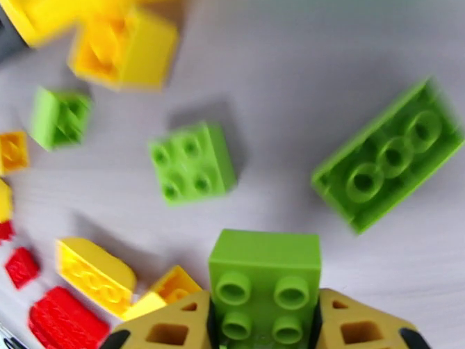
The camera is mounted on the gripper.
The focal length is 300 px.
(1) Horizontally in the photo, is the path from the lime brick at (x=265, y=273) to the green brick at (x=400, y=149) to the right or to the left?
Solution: Right.
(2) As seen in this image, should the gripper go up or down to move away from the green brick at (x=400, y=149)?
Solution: Down.
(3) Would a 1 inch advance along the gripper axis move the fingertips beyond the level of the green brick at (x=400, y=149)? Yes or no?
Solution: No.
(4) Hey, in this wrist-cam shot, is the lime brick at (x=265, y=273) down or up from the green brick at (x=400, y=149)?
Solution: Down.
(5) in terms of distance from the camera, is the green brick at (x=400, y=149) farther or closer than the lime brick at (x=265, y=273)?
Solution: Farther.
